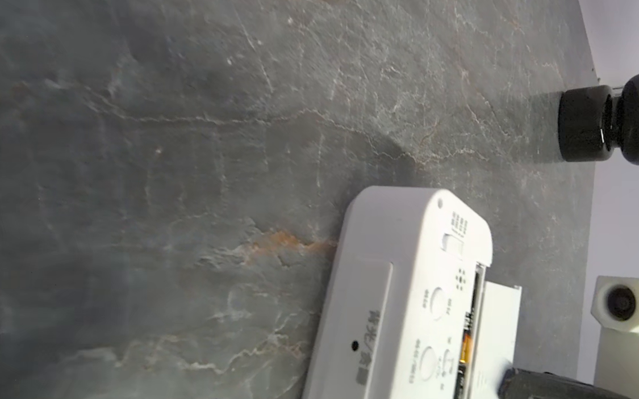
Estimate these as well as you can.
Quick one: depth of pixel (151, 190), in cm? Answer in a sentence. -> In camera coordinates, pixel (151, 190) has a depth of 12.5 cm.
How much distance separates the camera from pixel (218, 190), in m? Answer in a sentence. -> Along the camera's viewing axis, pixel (218, 190) is 0.140 m out.
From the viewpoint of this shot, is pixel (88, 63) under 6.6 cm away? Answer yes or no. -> no
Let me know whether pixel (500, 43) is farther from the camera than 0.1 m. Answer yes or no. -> yes
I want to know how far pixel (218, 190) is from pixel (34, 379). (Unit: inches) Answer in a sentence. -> In the real scene, pixel (218, 190) and pixel (34, 379) are separated by 2.7 in, point to point.
